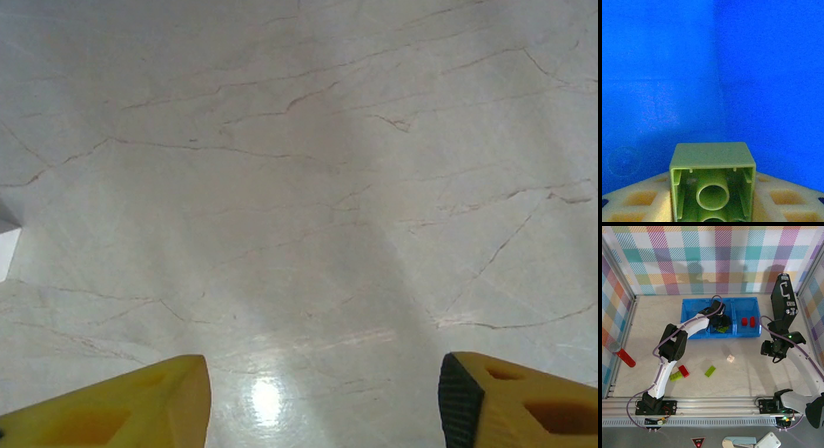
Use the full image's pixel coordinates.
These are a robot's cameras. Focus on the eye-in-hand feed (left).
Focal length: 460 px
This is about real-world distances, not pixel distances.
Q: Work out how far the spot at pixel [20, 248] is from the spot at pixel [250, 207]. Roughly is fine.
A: Close to 13 centimeters.
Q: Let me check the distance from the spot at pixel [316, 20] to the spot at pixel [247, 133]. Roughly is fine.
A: It comes to 6 centimeters.
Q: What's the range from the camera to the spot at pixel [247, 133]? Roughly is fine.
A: The depth is 22 centimeters.
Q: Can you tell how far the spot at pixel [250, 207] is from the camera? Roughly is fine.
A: About 23 centimeters from the camera.
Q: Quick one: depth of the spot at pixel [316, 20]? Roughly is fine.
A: 21 centimeters.
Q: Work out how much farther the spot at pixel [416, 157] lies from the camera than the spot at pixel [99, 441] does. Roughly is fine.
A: Around 14 centimeters, I think.
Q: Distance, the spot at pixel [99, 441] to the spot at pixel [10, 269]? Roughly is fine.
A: roughly 22 centimeters
